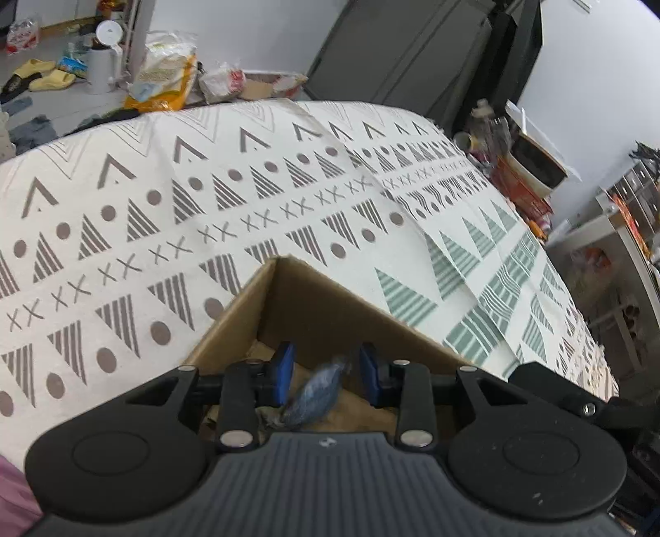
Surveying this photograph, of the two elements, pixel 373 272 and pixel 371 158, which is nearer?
pixel 373 272

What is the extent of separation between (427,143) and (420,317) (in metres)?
0.402

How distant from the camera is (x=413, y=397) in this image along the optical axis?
78mm

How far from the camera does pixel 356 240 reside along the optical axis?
0.314 metres

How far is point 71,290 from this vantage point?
16.6 cm

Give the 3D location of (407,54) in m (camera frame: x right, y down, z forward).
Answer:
(0.339, -0.929, 1.015)

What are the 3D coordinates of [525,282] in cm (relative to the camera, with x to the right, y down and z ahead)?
(32.9, 1.1, 43.2)

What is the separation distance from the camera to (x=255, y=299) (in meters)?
0.155

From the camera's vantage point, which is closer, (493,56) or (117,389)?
(117,389)

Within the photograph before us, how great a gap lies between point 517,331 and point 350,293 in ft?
0.982

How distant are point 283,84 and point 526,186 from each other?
117.6cm

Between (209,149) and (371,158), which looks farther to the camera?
(371,158)

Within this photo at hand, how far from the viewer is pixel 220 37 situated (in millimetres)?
898

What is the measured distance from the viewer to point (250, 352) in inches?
7.70

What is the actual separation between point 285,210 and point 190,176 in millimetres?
100

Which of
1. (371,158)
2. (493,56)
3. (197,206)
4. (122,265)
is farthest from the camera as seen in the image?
(493,56)

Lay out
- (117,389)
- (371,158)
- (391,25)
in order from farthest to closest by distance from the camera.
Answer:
1. (391,25)
2. (371,158)
3. (117,389)

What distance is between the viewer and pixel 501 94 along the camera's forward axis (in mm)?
581

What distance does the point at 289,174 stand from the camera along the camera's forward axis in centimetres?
32.3

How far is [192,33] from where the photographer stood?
80.5 centimetres

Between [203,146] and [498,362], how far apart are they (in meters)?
0.403

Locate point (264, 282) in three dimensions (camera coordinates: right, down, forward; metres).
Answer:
(-0.032, 0.003, 0.155)

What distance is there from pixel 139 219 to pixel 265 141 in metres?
0.182
